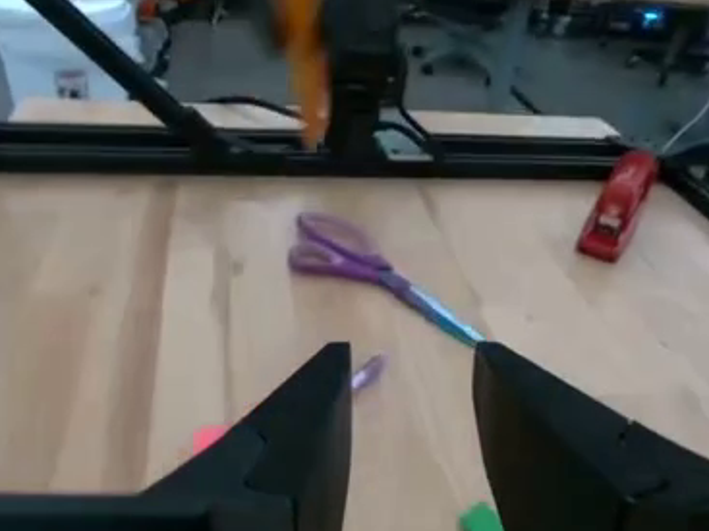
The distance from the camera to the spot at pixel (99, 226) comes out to 514 mm.
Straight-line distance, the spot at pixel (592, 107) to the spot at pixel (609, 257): 3035 mm.
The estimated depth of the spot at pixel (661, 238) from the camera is 601 mm.
